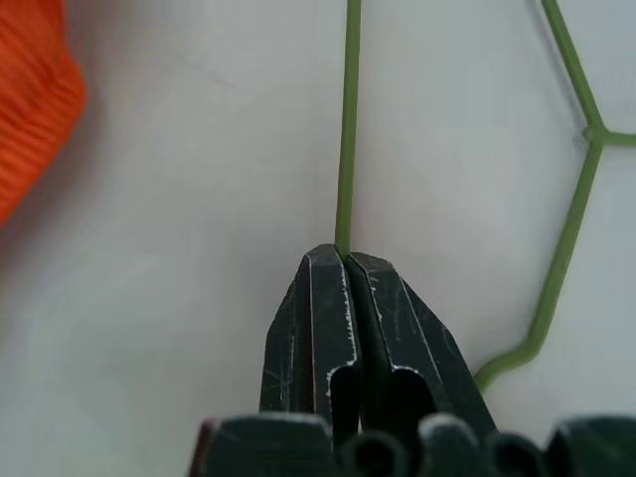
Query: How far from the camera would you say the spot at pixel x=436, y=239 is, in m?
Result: About 0.116 metres.
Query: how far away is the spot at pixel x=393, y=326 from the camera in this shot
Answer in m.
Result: Maybe 0.065 metres.
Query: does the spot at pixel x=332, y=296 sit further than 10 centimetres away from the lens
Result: no
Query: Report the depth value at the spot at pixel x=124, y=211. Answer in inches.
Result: 4.5 inches from the camera.
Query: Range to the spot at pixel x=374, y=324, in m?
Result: Close to 0.066 metres.
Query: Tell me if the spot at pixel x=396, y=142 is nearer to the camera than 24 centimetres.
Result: yes
